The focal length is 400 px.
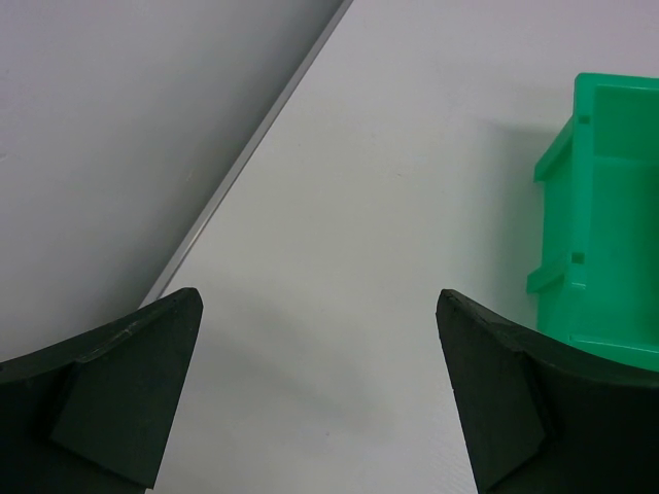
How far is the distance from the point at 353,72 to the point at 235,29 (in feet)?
0.446

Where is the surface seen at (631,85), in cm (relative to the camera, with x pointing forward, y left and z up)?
(23.9, -18.0, 10.0)

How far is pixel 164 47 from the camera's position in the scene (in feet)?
1.114

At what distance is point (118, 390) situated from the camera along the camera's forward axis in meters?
0.094

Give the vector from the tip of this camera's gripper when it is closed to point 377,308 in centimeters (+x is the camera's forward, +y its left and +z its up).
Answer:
(14.8, -3.9, -2.5)

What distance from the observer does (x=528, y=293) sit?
28.4 centimetres

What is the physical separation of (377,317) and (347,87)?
208mm

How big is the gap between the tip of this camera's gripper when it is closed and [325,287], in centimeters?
15.8

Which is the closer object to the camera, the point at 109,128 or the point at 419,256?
the point at 419,256

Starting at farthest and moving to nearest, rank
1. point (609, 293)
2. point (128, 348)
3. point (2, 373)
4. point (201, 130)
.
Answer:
1. point (201, 130)
2. point (609, 293)
3. point (128, 348)
4. point (2, 373)

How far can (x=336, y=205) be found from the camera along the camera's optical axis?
1.074ft

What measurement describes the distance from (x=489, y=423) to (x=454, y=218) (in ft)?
0.746

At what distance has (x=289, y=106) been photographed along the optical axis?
36.3 cm

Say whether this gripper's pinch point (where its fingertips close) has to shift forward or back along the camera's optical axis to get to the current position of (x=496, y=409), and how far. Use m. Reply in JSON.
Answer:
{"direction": "back", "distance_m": 0.053}

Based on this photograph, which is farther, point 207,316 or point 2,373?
point 207,316

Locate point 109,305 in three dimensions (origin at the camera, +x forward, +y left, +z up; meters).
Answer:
(0.426, 0.237, -0.056)

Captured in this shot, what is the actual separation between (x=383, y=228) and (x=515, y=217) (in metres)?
0.100

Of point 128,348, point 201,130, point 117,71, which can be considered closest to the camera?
point 128,348

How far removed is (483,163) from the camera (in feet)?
1.054

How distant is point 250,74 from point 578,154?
354 mm

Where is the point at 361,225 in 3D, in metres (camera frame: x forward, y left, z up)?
(0.318, -0.024, 0.021)

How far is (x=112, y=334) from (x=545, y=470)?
0.327 feet

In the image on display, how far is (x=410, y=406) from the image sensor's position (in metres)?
0.274

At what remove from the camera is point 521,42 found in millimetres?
352

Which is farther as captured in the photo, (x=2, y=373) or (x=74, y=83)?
(x=74, y=83)

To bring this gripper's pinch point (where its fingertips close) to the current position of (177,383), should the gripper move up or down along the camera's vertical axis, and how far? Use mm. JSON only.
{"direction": "down", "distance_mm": 26}

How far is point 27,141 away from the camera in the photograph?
27.8cm
